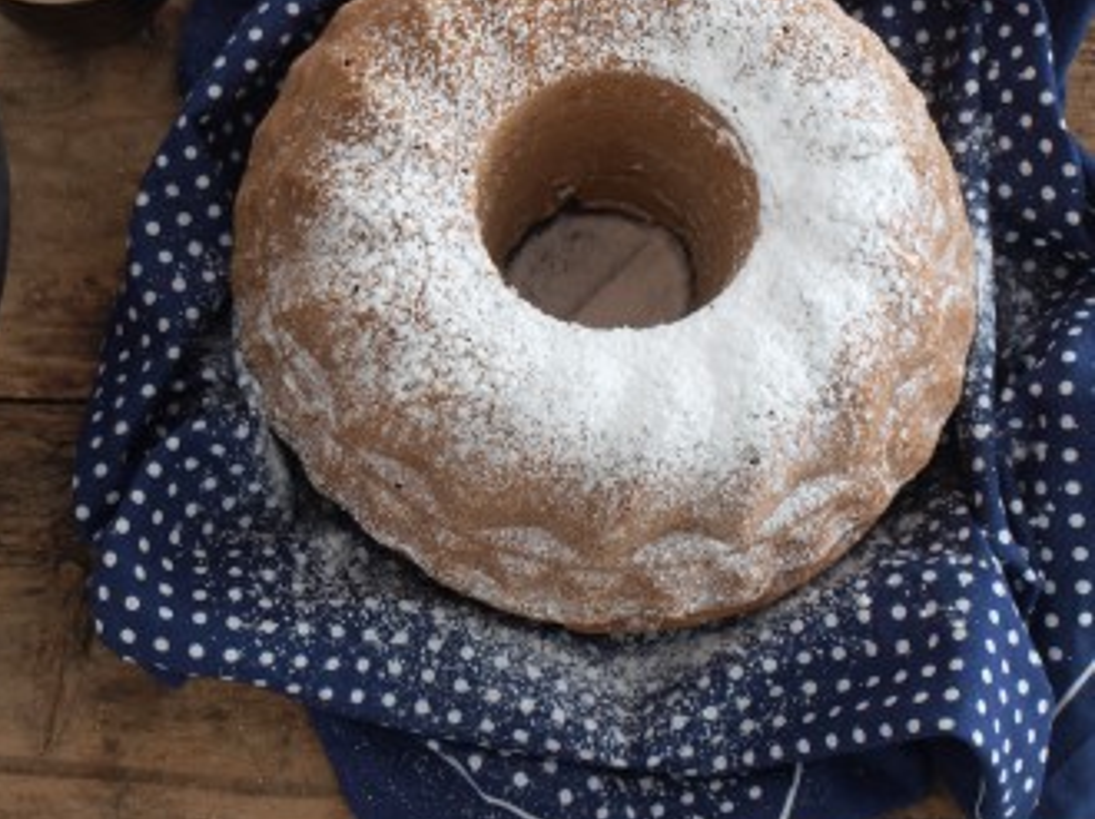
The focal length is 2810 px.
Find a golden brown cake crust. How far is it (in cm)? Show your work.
Position in the image: (605, 406)
Endpoints: (273, 107), (937, 432)
Span in pixels = sqrt((937 - 273)**2 + (432 - 107)**2) = 739 px
Real span ~ 22.2 cm
Depth = focal length * real span / span in pixels = 2810 * 22.2 / 739 = 84.4 cm
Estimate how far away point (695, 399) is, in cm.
82.3
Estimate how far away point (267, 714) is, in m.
0.91
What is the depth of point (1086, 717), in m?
0.88
